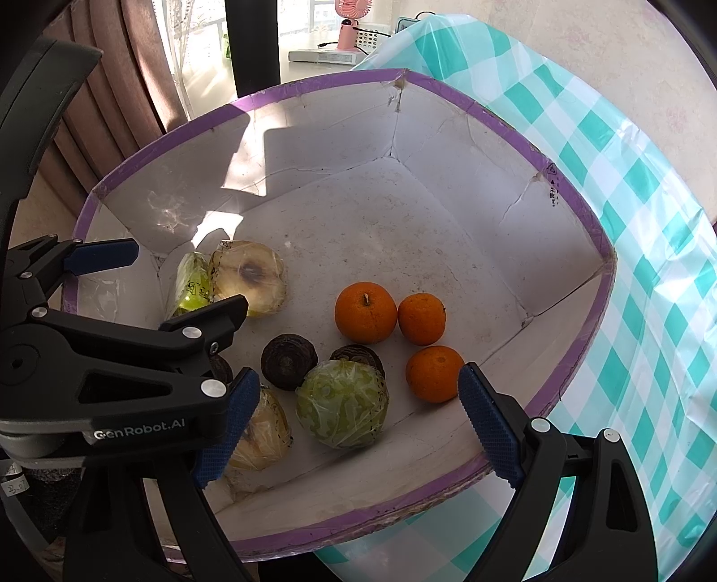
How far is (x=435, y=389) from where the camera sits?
0.167m

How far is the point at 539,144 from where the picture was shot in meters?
0.264

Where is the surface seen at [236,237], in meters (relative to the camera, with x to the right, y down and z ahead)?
(-0.121, -0.058, 0.245)

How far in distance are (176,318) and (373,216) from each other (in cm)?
21.1

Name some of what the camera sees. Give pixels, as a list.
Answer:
- teal checked tablecloth [649, 201]

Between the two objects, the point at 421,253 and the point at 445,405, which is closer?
the point at 445,405

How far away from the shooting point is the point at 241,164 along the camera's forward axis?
0.214 meters

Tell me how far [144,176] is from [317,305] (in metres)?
0.186

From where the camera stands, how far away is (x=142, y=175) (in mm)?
154

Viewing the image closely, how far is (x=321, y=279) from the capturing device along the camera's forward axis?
232mm

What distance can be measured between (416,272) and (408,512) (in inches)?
7.78

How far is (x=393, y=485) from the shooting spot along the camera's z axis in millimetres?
88

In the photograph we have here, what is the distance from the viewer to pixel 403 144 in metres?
0.269

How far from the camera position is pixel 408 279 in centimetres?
23.5

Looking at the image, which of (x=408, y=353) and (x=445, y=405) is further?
(x=408, y=353)

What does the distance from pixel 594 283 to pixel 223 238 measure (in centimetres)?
31.2

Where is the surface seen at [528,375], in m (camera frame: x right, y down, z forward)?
(0.083, 0.039, 0.115)

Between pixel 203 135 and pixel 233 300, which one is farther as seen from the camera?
pixel 203 135
